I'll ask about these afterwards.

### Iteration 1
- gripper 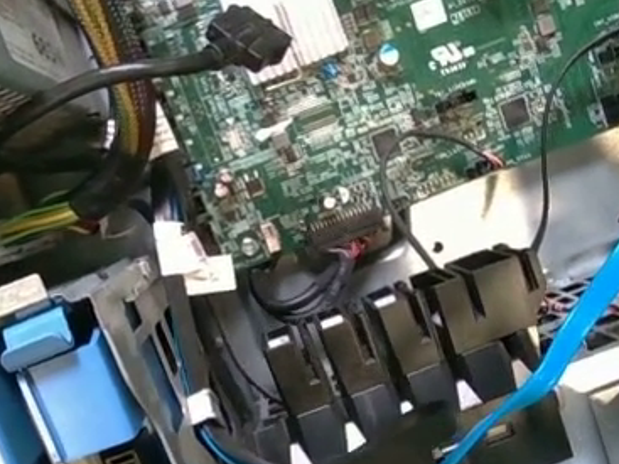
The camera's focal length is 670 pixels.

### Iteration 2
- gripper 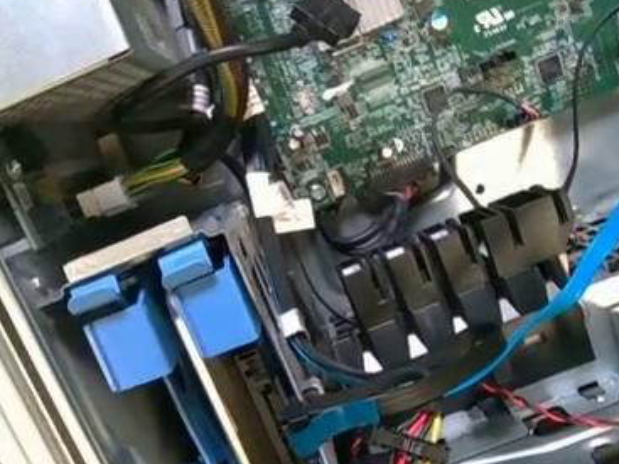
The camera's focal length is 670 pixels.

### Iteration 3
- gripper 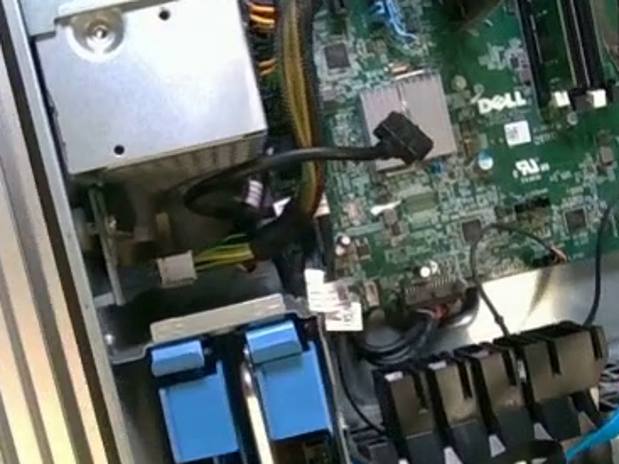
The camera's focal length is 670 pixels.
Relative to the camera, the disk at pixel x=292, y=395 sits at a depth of 8.5 in.
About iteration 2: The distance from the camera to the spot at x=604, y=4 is 13.6 in.
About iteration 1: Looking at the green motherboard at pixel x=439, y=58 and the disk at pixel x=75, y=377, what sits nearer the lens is the disk.
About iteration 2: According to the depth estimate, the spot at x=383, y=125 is 13.7 in from the camera.
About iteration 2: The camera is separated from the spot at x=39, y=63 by 7.6 in.
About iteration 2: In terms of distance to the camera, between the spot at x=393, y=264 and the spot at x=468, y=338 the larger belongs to the spot at x=393, y=264.
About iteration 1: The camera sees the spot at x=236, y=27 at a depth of 8.8 in.
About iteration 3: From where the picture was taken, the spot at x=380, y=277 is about 14.3 in away.
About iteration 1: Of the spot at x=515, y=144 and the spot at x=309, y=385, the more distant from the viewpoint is the spot at x=515, y=144.
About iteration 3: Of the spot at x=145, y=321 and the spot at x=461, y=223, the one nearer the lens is the spot at x=145, y=321.
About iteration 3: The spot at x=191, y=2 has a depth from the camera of 8.1 in.
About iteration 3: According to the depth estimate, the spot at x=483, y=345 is 12.3 in from the camera.
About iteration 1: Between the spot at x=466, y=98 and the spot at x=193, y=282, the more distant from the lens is the spot at x=466, y=98.
